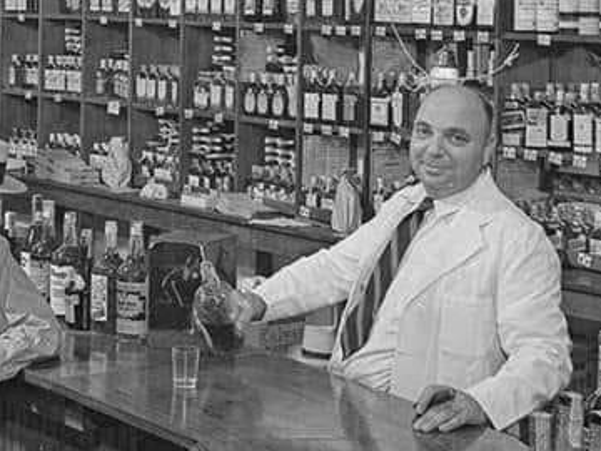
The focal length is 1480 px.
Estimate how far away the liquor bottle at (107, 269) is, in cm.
377.9
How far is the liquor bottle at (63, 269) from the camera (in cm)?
379.3
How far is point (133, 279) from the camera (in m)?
3.723
